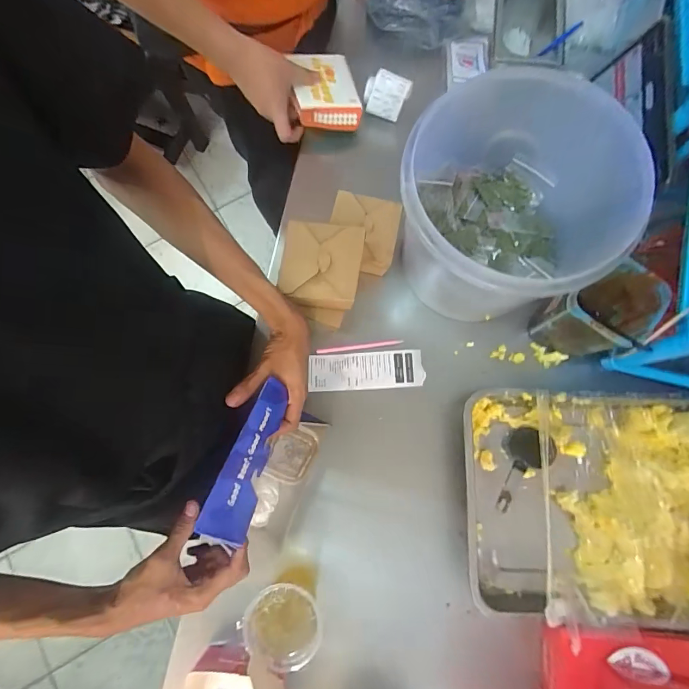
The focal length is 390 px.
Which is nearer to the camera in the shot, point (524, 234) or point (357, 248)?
point (357, 248)

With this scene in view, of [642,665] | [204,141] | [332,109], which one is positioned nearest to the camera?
[642,665]

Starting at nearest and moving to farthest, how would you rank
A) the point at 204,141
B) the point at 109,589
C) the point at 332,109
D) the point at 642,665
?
the point at 109,589 → the point at 642,665 → the point at 332,109 → the point at 204,141

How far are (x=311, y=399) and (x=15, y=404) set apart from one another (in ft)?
1.128

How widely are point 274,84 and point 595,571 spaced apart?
837 mm

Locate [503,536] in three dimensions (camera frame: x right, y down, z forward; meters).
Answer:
(0.224, 0.272, 0.554)

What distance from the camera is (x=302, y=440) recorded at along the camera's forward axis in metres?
0.541

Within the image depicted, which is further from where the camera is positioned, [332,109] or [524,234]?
[332,109]

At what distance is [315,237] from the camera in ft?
1.627

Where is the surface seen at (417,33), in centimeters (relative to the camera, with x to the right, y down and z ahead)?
(13.2, -56.3, 70.9)

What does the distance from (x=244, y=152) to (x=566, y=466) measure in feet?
3.084

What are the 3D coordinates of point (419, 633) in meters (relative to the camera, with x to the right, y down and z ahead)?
(0.103, 0.399, 0.541)

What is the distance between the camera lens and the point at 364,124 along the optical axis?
2.264ft

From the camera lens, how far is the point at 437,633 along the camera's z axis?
0.538 m

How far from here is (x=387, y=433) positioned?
1.934ft

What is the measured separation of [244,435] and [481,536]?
36.9 cm

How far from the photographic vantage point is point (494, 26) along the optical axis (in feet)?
2.206

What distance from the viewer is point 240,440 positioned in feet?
1.401

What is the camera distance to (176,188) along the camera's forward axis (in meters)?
0.406

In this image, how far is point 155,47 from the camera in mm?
651

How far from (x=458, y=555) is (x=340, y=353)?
0.330m

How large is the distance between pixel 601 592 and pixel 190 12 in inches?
35.68
